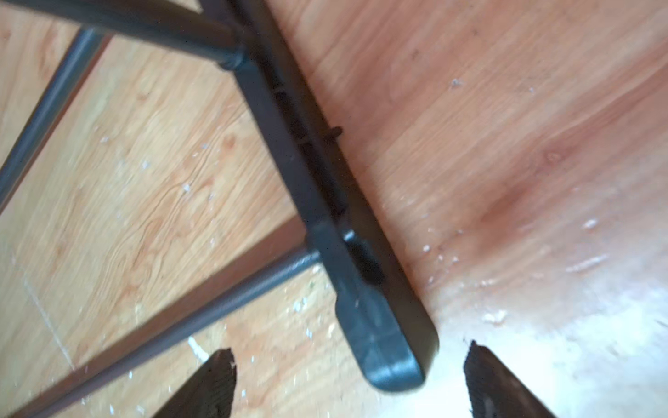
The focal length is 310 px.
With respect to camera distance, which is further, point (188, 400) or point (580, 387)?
point (580, 387)

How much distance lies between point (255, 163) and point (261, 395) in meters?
0.131

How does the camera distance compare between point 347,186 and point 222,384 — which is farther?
point 347,186

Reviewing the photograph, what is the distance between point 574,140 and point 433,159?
0.050m

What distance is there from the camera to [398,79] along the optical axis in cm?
12.9

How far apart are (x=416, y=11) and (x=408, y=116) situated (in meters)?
0.040

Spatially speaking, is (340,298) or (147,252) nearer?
(340,298)

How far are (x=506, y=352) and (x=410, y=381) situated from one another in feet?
0.137

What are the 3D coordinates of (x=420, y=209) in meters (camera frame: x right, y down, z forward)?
(0.039, 0.000, 0.134)

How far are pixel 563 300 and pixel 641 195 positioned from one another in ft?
0.142

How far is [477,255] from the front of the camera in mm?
126

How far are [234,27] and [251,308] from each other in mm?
142

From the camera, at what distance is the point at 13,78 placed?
292 mm

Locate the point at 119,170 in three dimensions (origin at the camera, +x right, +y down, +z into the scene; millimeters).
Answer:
(-156, -27, 235)

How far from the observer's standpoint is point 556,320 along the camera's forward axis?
116 millimetres

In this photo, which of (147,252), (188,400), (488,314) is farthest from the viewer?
(147,252)

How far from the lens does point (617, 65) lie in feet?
0.312

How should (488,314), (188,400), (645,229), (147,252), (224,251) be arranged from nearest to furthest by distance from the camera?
(188,400), (645,229), (488,314), (224,251), (147,252)

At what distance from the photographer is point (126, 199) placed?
235 millimetres

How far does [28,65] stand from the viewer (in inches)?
10.88

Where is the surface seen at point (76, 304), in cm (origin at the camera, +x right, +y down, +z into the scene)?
(-22.6, 7.7, 29.1)

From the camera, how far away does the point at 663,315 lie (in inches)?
3.96

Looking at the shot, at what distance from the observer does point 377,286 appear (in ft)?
0.410
